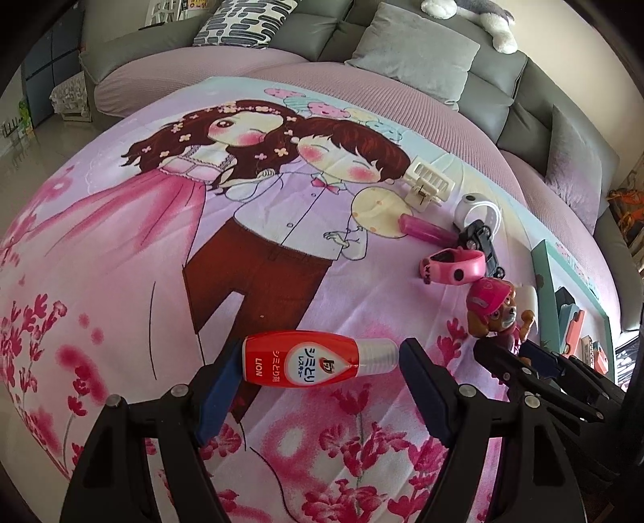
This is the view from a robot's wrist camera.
- Tell me how far into the scene the red bottle at pixel (300, 362) sits, measured from the camera. (in millimeters) Number only.
= 102
- Is it the case that the surface at (155, 253) lies farther from the camera than the surface at (480, 249)? True or false?
= false
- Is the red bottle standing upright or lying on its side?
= The red bottle appears to be lying on its side.
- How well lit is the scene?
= Well lit and clear
- Farther one, the printed bedspread at pixel (141, 250) or the surface at (453, 330)?
= surface at (453, 330)
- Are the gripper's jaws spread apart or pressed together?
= The gripper's jaws are spread apart.
